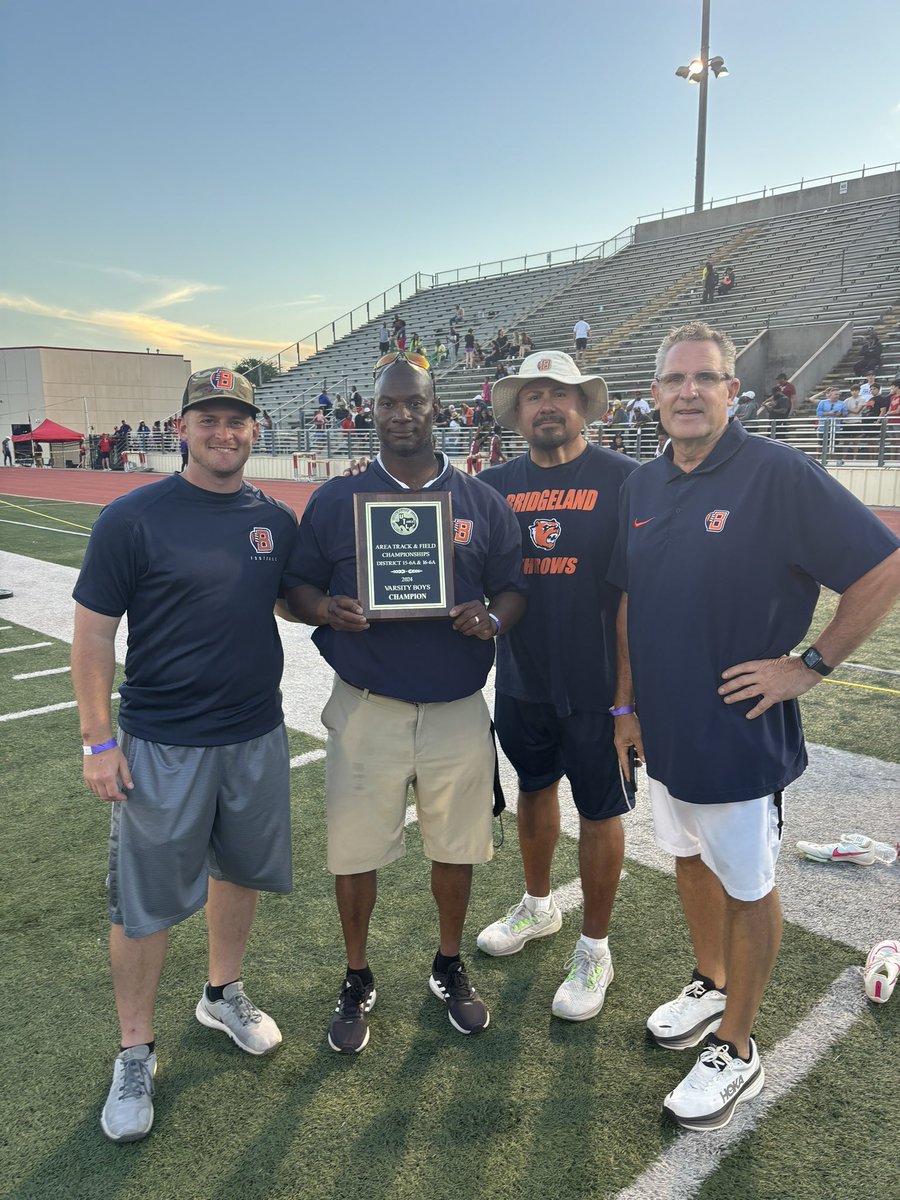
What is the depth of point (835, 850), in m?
3.547
